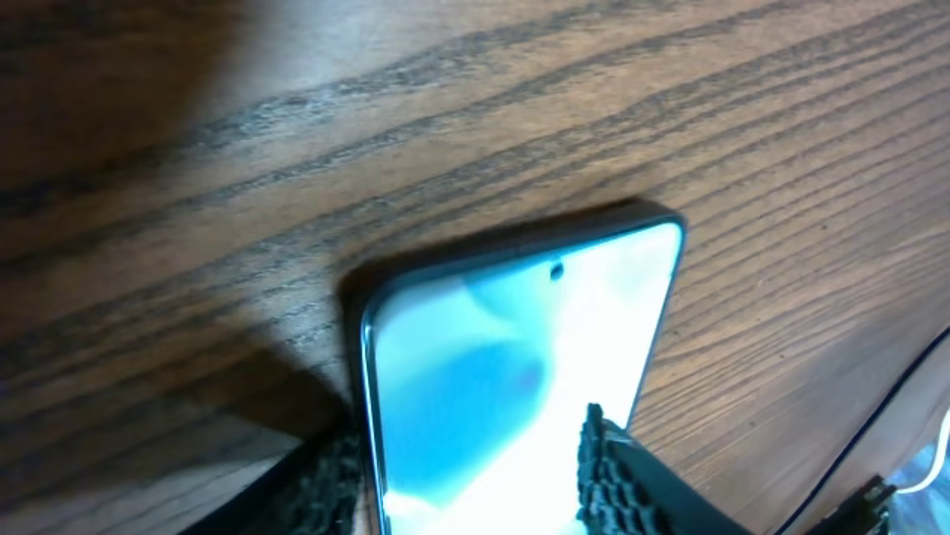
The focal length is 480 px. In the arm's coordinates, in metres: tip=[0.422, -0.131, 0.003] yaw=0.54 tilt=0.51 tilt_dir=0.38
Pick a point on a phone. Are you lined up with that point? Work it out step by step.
Phone: pixel (502, 321)
Spot straight below the gripper: (459, 421)
Gap right in the picture ≈ 0.009 m
Gap up in the picture ≈ 0.023 m
Picture right, in the arm's axes = (cos(yaw), sin(yaw)) = (cos(0.54), sin(0.54)) = (0.858, 0.514)
Picture up, in the arm's axes = (-sin(yaw), cos(yaw)) = (-0.514, 0.858)
Move = gap right * picture right + gap up * picture up = 0.009 * (0.858, 0.514) + 0.023 * (-0.514, 0.858) = (-0.004, 0.024) m
New position = tip + move = (0.422, -0.131) + (-0.004, 0.024) = (0.418, -0.107) m
Length of the move = sqrt((-0.004)^2 + 0.024^2) = 0.024 m
Lined up (within 0.02 m)? 0.024 >= 0.02, so no
